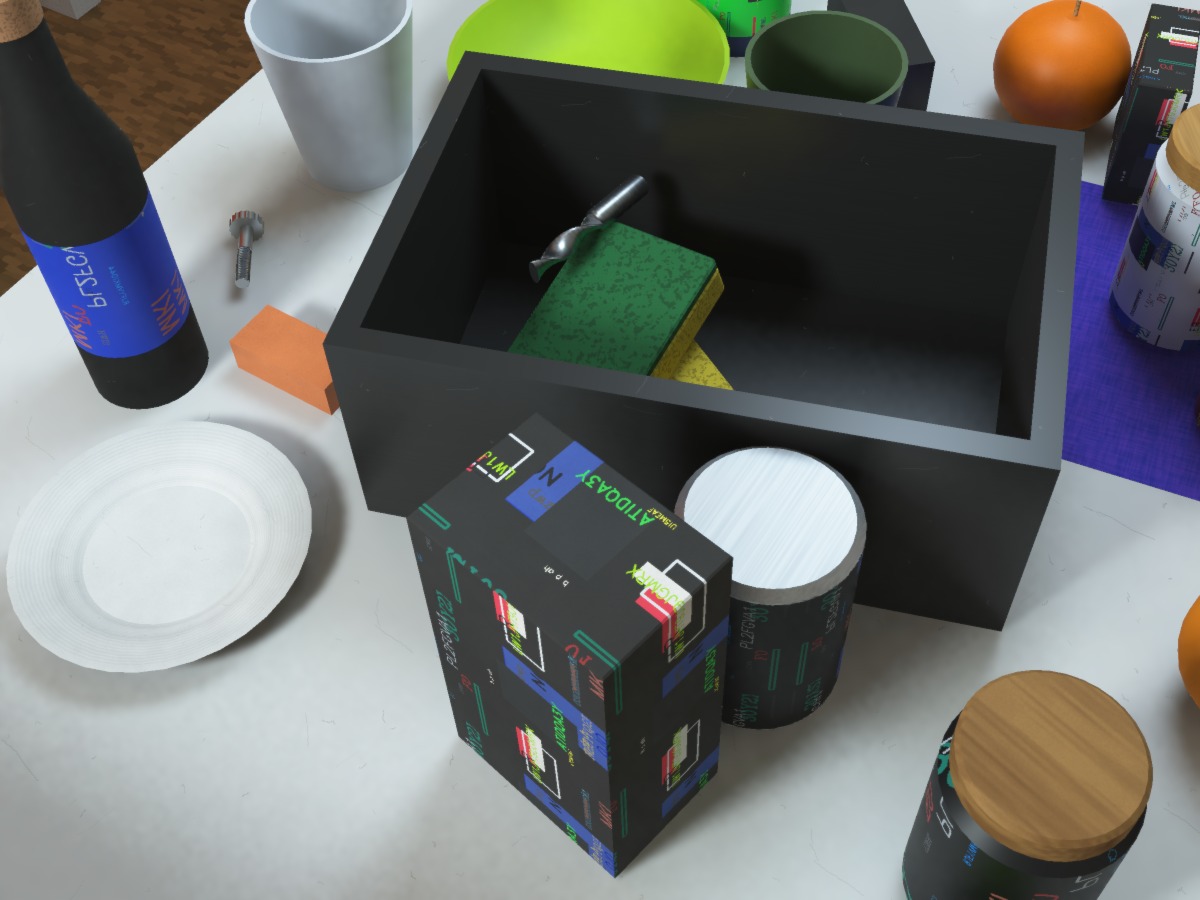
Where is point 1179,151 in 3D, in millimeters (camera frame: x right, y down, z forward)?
(266, -137, 665)

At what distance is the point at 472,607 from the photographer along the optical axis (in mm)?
501

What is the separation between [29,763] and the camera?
62.2 centimetres

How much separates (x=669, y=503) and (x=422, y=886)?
0.190 m

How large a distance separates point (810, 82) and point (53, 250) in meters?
0.396

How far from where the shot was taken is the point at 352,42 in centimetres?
83.4

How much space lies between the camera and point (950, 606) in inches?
25.21

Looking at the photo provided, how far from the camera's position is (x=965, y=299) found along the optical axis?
29.61 inches

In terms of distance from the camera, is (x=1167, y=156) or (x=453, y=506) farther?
(x=1167, y=156)

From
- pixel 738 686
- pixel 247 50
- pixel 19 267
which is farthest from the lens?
pixel 247 50

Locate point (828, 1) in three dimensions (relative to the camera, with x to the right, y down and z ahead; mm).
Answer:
(142, -279, 901)

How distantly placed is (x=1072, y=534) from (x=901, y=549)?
111 millimetres

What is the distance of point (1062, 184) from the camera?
0.647 metres

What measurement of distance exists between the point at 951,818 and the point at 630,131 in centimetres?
37.8

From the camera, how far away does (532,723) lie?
1.749 feet

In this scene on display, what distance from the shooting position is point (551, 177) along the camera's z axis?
75.7 centimetres

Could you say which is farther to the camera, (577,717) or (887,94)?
(887,94)
